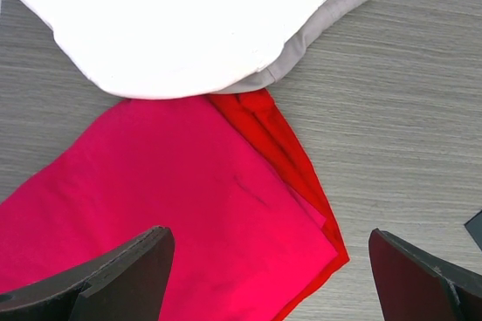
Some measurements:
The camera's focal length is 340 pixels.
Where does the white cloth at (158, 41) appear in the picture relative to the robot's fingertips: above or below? above
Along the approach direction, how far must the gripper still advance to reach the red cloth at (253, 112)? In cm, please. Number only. 16.1
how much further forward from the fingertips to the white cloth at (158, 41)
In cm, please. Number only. 18.7
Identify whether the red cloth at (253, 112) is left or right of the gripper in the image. left
